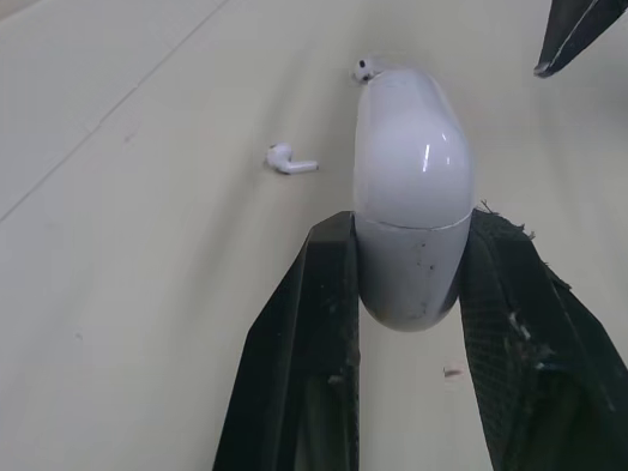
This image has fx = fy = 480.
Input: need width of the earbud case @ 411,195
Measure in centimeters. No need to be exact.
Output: 2 centimeters
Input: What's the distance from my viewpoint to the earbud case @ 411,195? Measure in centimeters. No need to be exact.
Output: 7 centimeters
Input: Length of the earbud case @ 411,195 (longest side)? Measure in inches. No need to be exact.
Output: 2 inches
